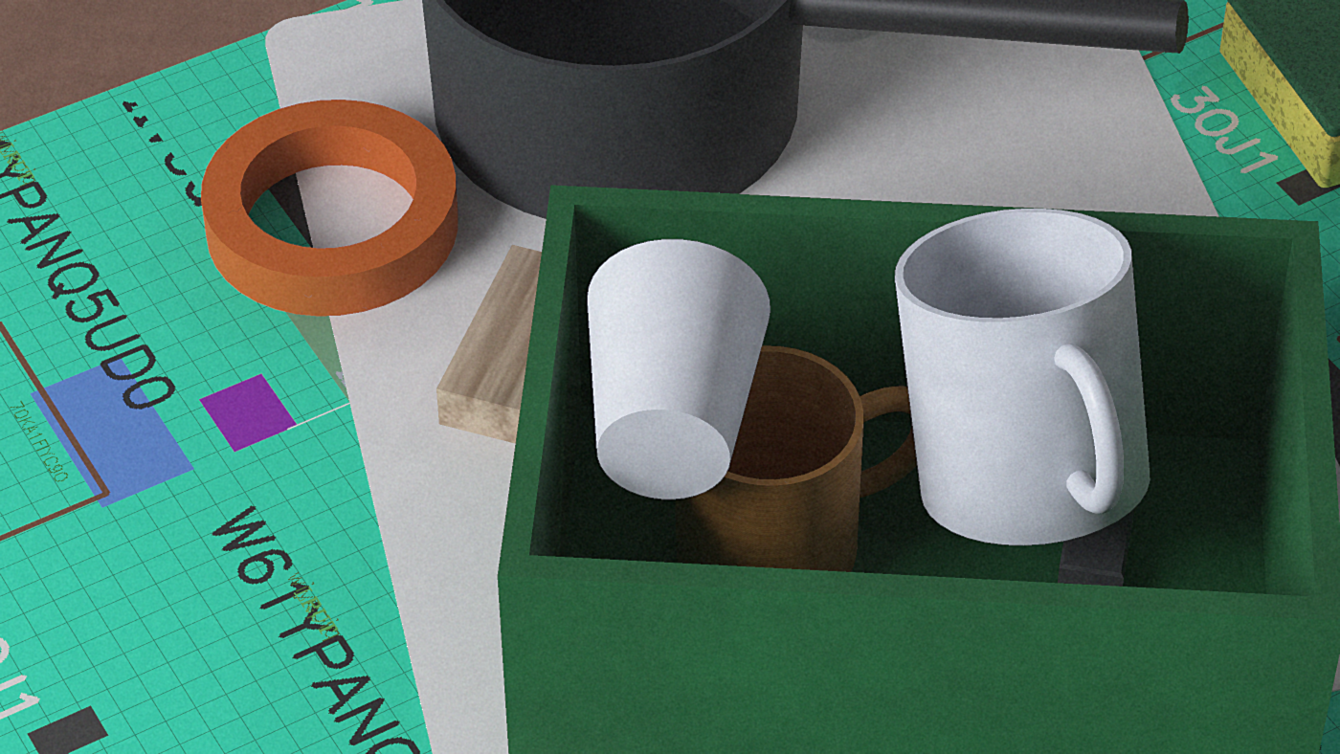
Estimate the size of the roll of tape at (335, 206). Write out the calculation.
Real size ≈ 10.8 cm
Edge pixels: (205, 225), (455, 190)
Apparent size = √((455 − 205)² + (225 − 190)²) = 252 px
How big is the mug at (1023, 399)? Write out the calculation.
Real size ≈ 13.2 cm
Edge pixels: (1008, 209), (1036, 543)
Apparent size = √((1036 − 1008)² + (543 − 209)²) = 335 px
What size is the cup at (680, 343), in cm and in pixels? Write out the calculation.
Real size ≈ 9.7 cm
Edge pixels: (674, 239), (690, 495)
Apparent size = √((690 − 674)² + (495 − 239)²) = 256 px
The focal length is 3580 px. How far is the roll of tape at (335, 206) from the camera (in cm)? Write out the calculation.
Depth = focal length × real size / apparent size = 3580 × 10.8 / 252 = 153.4 cm
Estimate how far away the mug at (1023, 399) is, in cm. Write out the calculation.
Depth = focal length × real size / apparent size = 3580 × 13.2 / 335 = 141.1 cm
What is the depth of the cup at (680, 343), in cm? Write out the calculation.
Depth = focal length × real size / apparent size = 3580 × 9.7 / 256 = 135.6 cm
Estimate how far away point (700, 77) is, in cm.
150.8
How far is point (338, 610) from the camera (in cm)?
142.0
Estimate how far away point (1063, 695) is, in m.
1.30
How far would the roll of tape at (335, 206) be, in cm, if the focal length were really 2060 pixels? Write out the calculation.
Depth = focal length × real size / apparent size = 2060 × 10.8 / 252 = 88.3 cm
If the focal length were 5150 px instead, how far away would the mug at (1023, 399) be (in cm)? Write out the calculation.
Depth = focal length × real size / apparent size = 5150 × 13.2 / 335 = 202.9 cm
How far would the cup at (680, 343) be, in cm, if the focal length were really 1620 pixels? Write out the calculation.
Depth = focal length × real size / apparent size = 1620 × 9.7 / 256 = 61.4 cm
